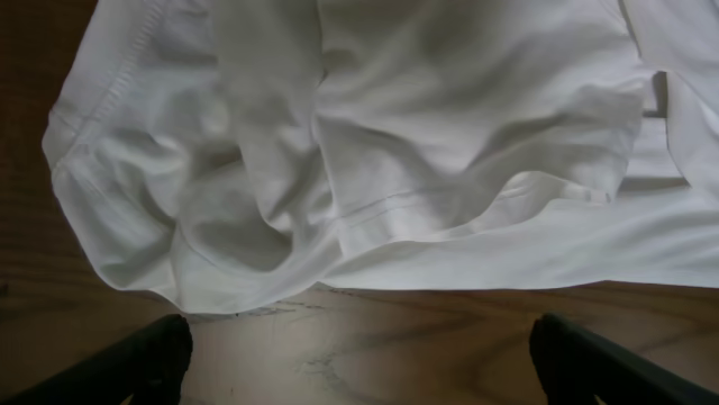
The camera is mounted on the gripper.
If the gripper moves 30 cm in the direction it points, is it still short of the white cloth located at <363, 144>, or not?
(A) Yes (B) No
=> (B)
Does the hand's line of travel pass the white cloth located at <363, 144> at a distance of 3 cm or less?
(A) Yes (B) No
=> (A)
